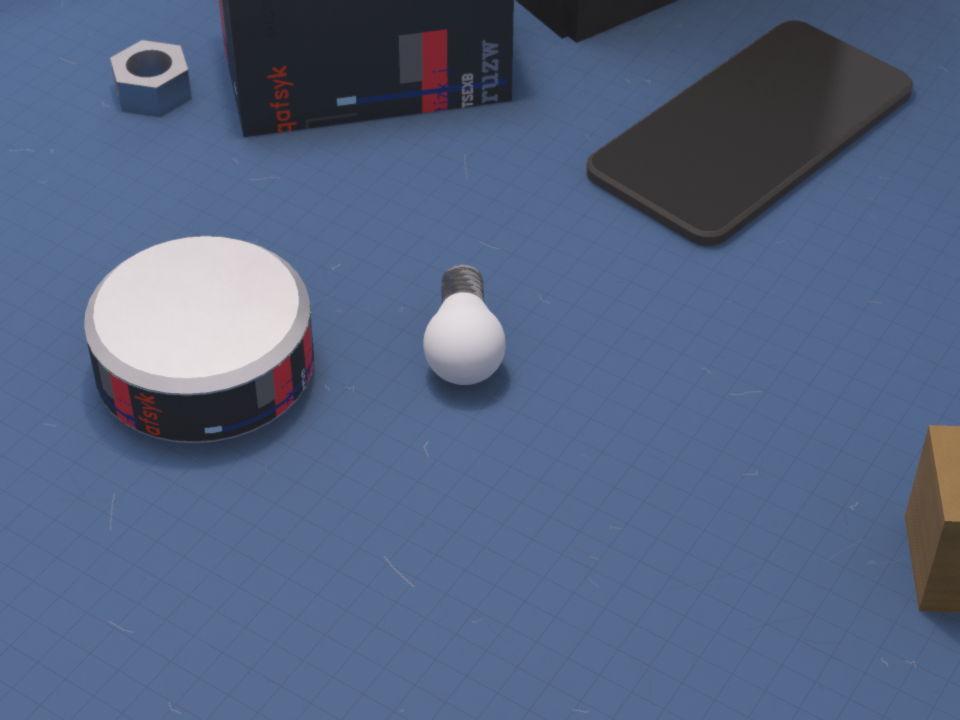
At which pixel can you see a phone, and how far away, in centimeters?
(748, 132), 81.1 centimeters

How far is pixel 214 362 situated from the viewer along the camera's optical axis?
672 mm

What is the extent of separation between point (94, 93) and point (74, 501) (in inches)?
9.63

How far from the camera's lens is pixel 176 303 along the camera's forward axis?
69.4 centimetres

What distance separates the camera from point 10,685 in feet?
2.019

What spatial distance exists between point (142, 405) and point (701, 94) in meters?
0.304

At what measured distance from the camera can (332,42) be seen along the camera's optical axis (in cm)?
79.3

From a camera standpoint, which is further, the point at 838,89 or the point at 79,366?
the point at 838,89

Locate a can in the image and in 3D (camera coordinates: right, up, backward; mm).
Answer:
[200, 339], at (-104, 8, -681)

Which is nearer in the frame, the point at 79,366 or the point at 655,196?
the point at 79,366

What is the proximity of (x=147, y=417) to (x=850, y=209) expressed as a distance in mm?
313

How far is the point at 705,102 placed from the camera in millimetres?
825

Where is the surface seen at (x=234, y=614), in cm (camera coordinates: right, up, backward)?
(-8.5, -8.8, -63.6)

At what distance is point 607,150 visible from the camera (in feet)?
2.629

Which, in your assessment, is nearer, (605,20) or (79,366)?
(79,366)

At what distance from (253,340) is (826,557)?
22.3cm

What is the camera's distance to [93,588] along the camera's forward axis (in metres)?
0.644

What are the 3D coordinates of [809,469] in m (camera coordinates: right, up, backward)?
(0.123, -0.041, -0.684)

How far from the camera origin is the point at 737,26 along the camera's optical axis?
880 millimetres
